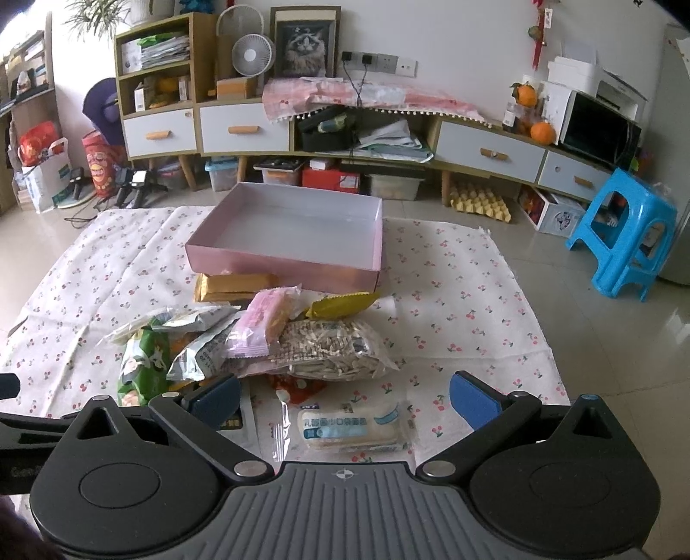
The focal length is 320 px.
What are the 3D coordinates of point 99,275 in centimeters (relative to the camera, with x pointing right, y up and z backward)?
(-37.3, 3.3, -38.3)

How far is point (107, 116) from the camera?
3.118 ft

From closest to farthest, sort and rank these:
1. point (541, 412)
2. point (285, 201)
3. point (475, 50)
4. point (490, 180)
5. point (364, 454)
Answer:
1. point (541, 412)
2. point (364, 454)
3. point (285, 201)
4. point (475, 50)
5. point (490, 180)

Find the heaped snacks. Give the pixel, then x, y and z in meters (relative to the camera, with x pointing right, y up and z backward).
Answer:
[272, 340], at (-0.061, -0.035, -0.262)

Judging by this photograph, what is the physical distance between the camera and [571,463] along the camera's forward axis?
0.159ft

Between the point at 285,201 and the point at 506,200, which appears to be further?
the point at 506,200

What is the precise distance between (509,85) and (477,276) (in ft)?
4.000

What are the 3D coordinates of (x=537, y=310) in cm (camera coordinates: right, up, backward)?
(60.3, -4.0, -88.9)

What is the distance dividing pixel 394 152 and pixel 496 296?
0.852 meters

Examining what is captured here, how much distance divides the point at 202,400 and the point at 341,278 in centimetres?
29.2

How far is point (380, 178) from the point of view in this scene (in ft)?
3.916

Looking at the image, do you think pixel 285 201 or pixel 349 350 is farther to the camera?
pixel 285 201

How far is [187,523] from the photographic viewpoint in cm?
3.8

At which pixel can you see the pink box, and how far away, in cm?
[293, 224], 49.9 cm

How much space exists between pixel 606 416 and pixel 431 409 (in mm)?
236

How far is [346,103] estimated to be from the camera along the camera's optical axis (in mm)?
976

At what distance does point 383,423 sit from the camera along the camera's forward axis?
26.2 centimetres

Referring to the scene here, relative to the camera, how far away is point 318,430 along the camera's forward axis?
0.792 feet

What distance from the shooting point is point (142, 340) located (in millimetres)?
256
